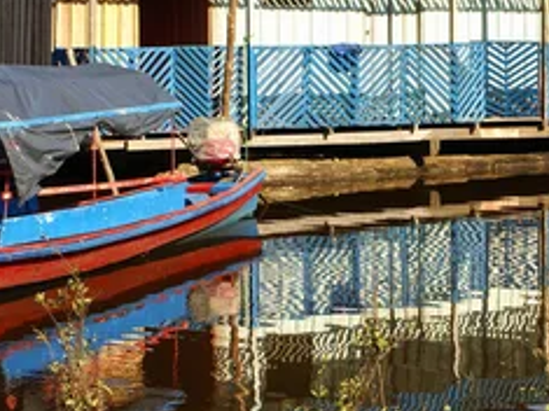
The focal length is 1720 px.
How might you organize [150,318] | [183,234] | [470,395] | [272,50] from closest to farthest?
[470,395]
[150,318]
[183,234]
[272,50]

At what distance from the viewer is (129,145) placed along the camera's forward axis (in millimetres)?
20262

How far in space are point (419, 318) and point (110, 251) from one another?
3.40 metres

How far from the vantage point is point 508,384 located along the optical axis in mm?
12316

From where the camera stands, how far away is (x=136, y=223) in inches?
670

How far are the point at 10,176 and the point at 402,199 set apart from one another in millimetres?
7439

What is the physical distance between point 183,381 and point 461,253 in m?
6.25

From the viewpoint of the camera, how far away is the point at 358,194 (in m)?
22.6

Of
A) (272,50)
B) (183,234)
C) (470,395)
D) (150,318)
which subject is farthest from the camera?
(272,50)

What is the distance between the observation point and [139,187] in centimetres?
1857

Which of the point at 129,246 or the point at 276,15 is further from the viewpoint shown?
the point at 276,15

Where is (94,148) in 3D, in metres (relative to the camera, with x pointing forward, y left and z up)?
(16.81, 1.76, 0.56)

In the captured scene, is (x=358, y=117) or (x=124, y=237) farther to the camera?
(x=358, y=117)

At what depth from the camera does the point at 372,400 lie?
11.6 metres

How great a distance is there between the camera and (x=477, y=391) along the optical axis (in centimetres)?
1212

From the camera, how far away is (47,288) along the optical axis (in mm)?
16030

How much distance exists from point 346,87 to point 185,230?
515 cm

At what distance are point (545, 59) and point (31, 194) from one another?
35.0 feet

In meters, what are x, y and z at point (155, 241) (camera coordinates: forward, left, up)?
(17.41, 1.20, -0.36)

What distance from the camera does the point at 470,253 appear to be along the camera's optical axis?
717 inches

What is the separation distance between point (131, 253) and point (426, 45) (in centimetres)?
741

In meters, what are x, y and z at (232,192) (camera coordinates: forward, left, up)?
(18.76, 0.46, 0.14)
